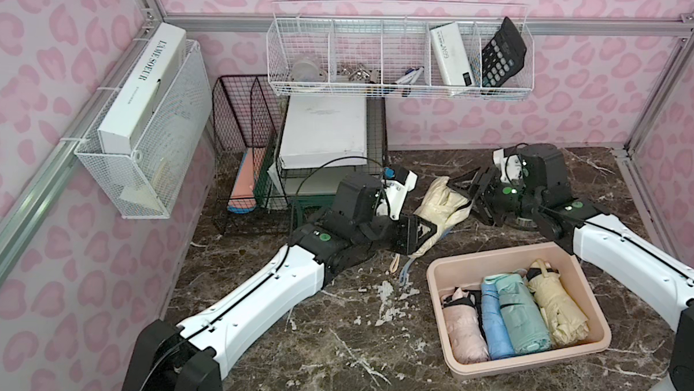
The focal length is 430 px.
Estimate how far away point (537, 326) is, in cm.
77.4
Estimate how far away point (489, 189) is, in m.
0.748
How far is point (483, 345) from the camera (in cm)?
81.1
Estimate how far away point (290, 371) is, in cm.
85.0
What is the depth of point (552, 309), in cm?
80.8
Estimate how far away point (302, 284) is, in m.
0.542
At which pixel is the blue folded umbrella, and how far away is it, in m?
(499, 346), 0.793 m
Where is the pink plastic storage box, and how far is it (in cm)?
(507, 307), 82.1 cm
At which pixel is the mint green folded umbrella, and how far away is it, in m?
(526, 330), 0.768 m
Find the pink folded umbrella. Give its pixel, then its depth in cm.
(468, 335), 81.6 cm
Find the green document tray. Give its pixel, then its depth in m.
(322, 184), 0.626 m
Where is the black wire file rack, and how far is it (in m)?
(262, 180), 1.076 m
